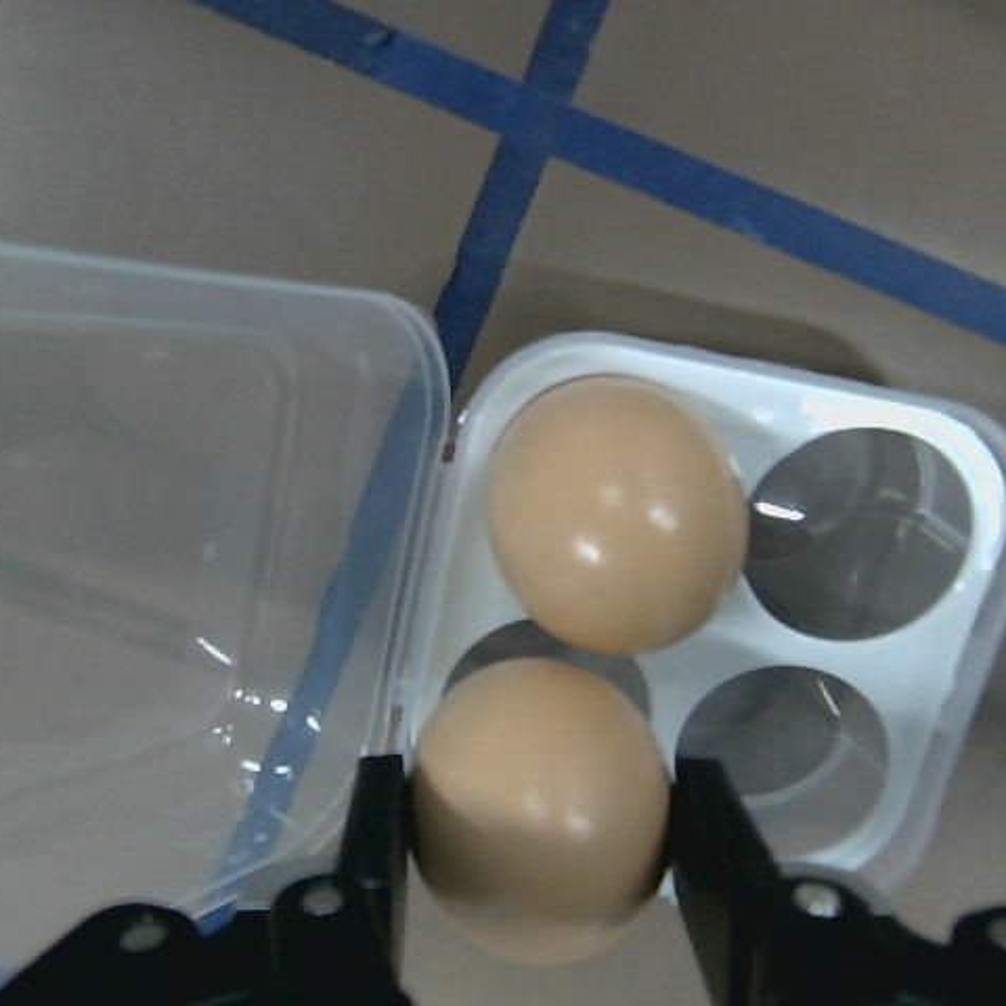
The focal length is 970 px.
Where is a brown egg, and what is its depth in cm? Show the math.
Location: (541, 812)
Endpoints: (540, 659), (540, 963)
Span in the image = 963 - 659 = 304 px
Physical span ≈ 4.4 cm
Depth = focal length * physical span / span in the image = 970 * 4.4 / 304 = 14.0 cm
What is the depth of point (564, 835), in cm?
13.5
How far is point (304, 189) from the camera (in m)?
0.188
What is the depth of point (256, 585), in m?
0.198
